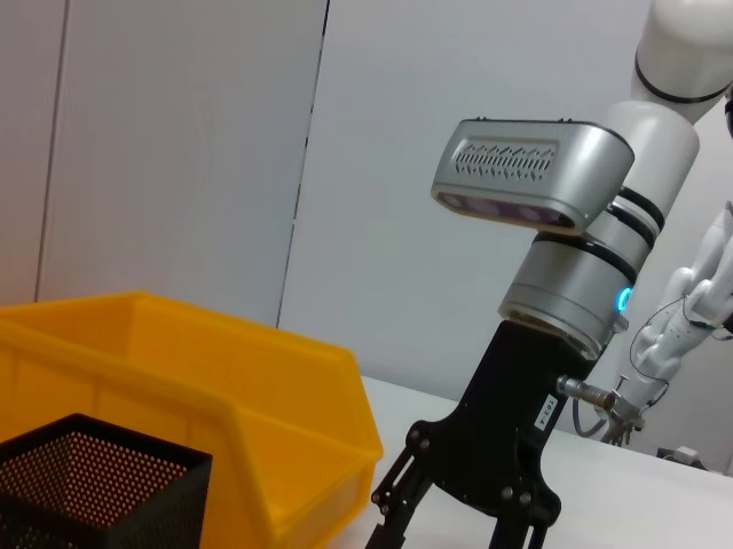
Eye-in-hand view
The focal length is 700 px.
quick q: the spot at pixel column 537, row 117 under 1300mm from the cam? Answer: Yes.
Estimate the distance between the camera and the spot at pixel column 50, row 312. Answer: Roughly 445mm.
If I'm looking through this camera, how far away is the spot at pixel column 662, row 251? Answer: I'd say 2381mm.
Compute the norm of the vector from the spot at pixel column 537, row 117 to the spot at pixel column 154, row 174. Answer: 423mm or so.
Of the two, the spot at pixel column 154, row 174 and the spot at pixel column 305, row 469, which is closest to the camera? Answer: That's the spot at pixel column 305, row 469.
Tell me the distance from the viewpoint to the spot at pixel column 245, row 310. Answer: It's 774mm away.
In the actual world, the spot at pixel column 245, row 310 is how far from the spot at pixel column 662, row 251? Answer: Around 1983mm.
